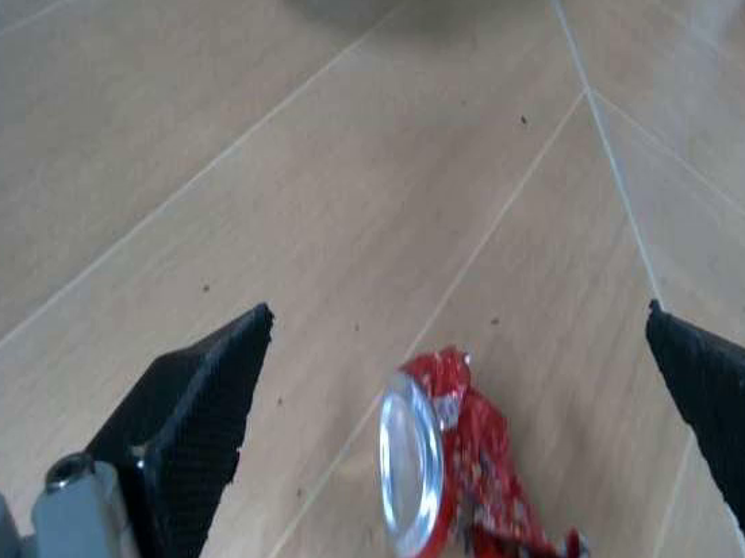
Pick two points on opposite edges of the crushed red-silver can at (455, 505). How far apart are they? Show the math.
Actual size ≈ 5.5 cm
Opposite edges: (392, 546), (513, 469)
Size in the image = √((513 − 392)² + (546 − 469)²) = 143 px
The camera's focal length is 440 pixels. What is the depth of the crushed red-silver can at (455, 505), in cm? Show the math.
Depth = focal length × actual size ÷ size in the image = 440 × 5.5 ÷ 143 = 16.9 cm
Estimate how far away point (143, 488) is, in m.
0.07
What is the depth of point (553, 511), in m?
0.21
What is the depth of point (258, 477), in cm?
19.5
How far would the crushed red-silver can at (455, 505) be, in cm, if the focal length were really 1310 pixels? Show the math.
Depth = focal length × actual size ÷ size in the image = 1310 × 5.5 ÷ 143 = 50.4 cm
